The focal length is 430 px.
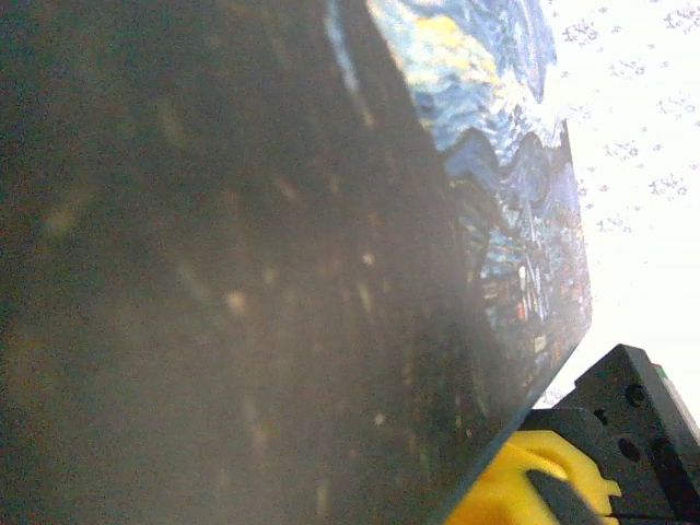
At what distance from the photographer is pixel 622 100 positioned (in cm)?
63.6

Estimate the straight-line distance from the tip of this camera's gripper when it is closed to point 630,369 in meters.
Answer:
0.088

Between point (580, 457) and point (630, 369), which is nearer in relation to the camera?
point (580, 457)

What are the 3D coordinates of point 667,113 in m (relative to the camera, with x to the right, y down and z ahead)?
(0.454, -0.218, 0.616)

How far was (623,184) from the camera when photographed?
646 millimetres

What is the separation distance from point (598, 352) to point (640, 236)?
7.55 inches

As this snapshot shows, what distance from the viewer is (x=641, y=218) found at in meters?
0.642

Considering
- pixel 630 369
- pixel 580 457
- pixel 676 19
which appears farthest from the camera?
pixel 676 19

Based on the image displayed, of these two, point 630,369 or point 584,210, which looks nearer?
point 630,369

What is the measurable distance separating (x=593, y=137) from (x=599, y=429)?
0.665 metres

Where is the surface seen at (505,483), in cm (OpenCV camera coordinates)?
(2.1, 3.0, 5.9)

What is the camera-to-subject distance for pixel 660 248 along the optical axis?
0.637 metres

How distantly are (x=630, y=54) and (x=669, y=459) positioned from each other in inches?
27.87

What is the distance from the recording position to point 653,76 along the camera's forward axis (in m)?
0.618

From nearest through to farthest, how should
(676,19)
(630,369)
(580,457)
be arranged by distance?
(580,457) < (630,369) < (676,19)

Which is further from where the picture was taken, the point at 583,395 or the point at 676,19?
the point at 676,19

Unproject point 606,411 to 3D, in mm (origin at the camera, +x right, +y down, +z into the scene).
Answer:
(78, 46, 132)

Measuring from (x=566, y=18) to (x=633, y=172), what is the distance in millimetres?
258

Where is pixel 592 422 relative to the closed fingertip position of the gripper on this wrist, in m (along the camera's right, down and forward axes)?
(0.061, 0.007, 0.019)

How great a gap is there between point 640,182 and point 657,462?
654 mm

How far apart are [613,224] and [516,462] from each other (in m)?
0.706

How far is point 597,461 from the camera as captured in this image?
10.7 centimetres

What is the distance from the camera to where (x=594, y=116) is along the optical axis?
652 mm

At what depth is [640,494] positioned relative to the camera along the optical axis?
105mm

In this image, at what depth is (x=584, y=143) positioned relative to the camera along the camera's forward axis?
66.1cm
